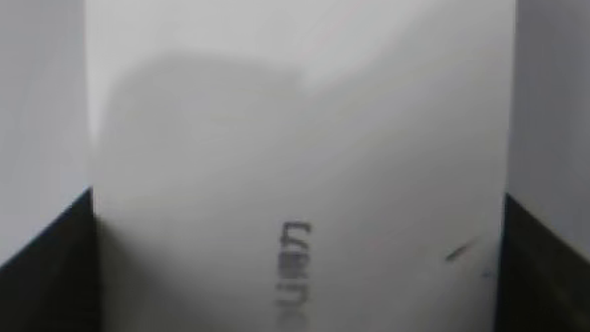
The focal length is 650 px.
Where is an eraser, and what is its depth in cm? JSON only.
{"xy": [296, 95], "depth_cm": 9.2}
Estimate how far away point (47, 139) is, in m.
0.168
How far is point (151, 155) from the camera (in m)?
0.095
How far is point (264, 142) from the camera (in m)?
0.093
